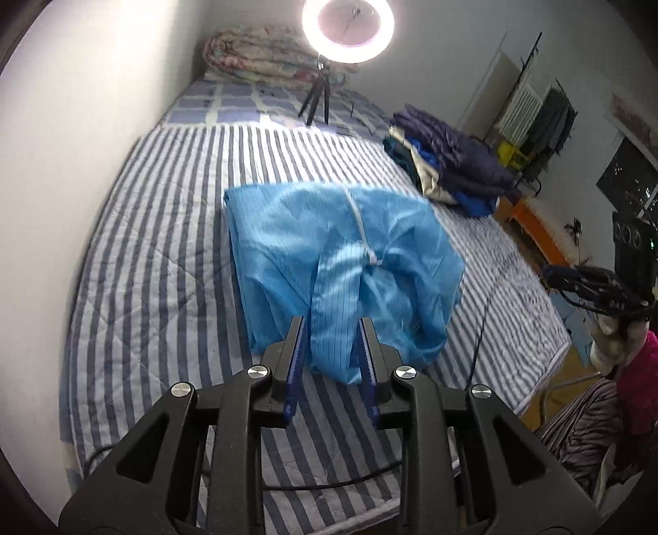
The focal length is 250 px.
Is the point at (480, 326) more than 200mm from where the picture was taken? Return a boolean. True
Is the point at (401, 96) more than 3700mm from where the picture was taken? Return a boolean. False
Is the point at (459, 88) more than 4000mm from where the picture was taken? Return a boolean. False
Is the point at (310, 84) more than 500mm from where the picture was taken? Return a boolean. True
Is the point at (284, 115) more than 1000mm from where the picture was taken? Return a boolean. False
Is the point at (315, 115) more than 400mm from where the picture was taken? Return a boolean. True
